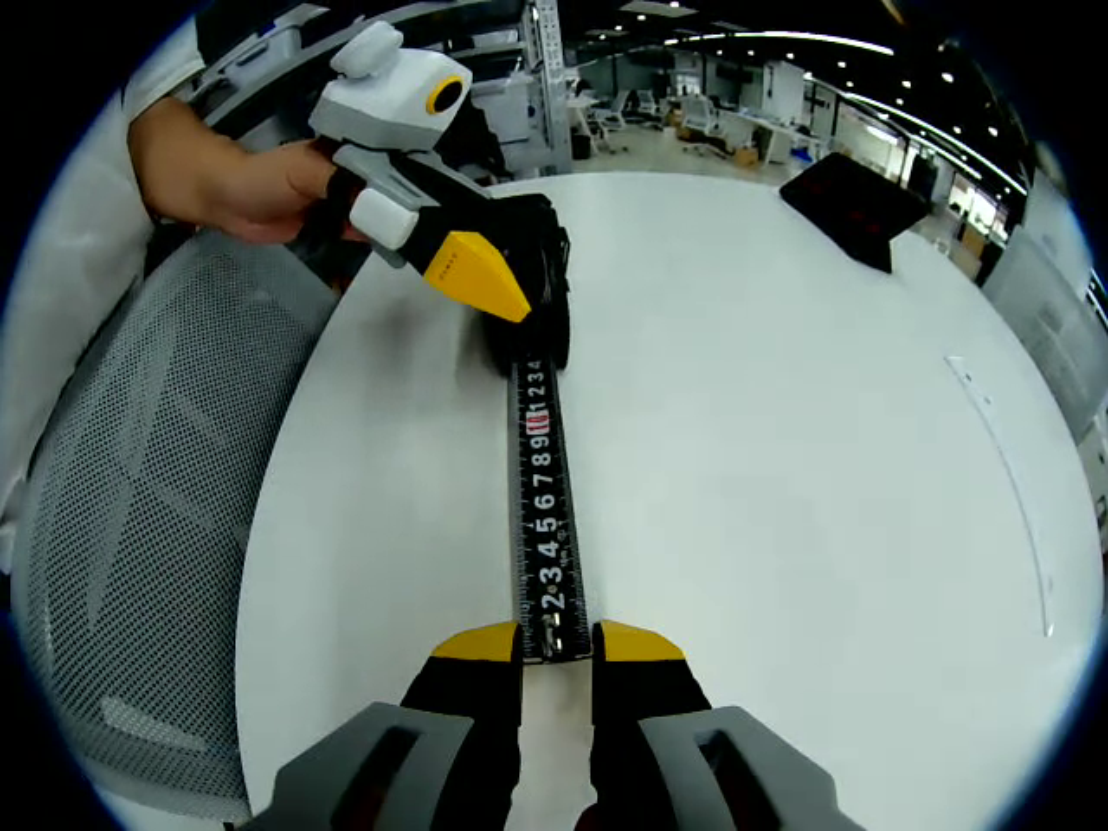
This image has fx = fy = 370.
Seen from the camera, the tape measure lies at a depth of 111 mm.
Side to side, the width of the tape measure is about 22 mm.
